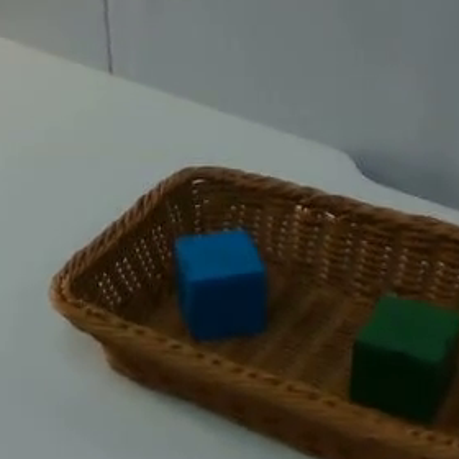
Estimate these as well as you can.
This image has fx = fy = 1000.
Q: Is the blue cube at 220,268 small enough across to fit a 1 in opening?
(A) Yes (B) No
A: (B)
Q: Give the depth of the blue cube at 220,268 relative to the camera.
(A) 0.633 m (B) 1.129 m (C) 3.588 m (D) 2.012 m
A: (A)
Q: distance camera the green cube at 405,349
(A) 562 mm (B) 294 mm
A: (A)
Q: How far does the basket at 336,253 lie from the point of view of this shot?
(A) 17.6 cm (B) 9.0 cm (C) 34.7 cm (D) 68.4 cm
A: (D)
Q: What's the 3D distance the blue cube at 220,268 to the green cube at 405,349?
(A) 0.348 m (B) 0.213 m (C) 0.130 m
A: (C)
